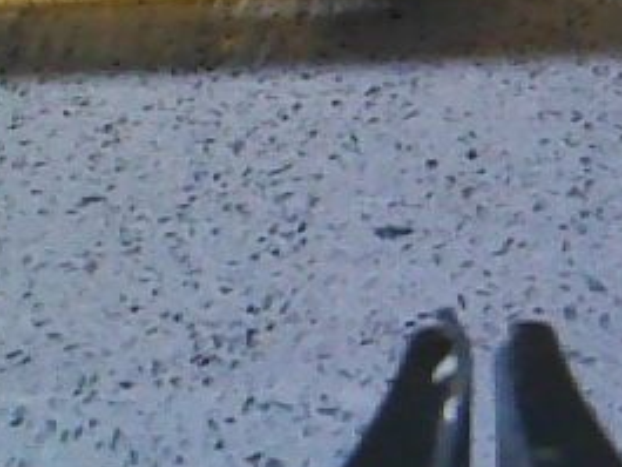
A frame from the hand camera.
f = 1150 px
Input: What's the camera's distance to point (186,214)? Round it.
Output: 8 in
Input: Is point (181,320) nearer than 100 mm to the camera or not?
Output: no
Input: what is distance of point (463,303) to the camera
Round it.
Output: 7 in
